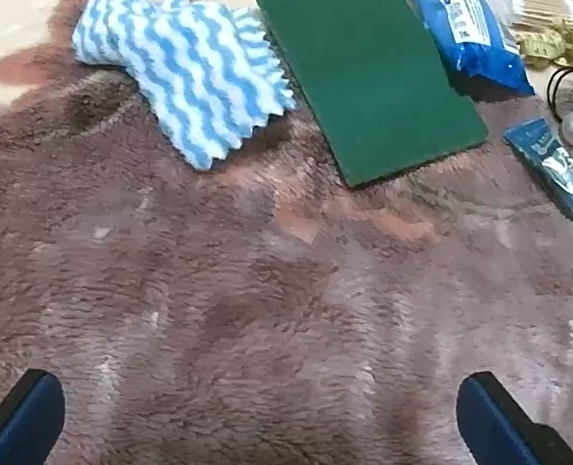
[request] What's the distance to the spot at pixel (389, 401) from the camera position in inches?
[reply] 7.3 in
[request] Looking at this photo, would you say the spot at pixel (496, 171) is nearer to the camera than the spot at pixel (336, 250)? Reply YES or NO.
[reply] NO
[request] Estimate how far from the lens the spot at pixel (126, 361) is. Use inches.
[reply] 7.3 in
[request] Distance of the spot at pixel (250, 191) from the lens in inches?
[reply] 9.5 in
[request] How far does the spot at pixel (116, 137) lie from the point of view of this shot in inches?
[reply] 9.7 in
[request] Give me the range from the camera to the spot at pixel (443, 195). Use inches.
[reply] 9.9 in
[request] Roughly how far is the spot at pixel (496, 171) from the spot at pixel (250, 191) in the actual scene in inches?
[reply] 5.7 in
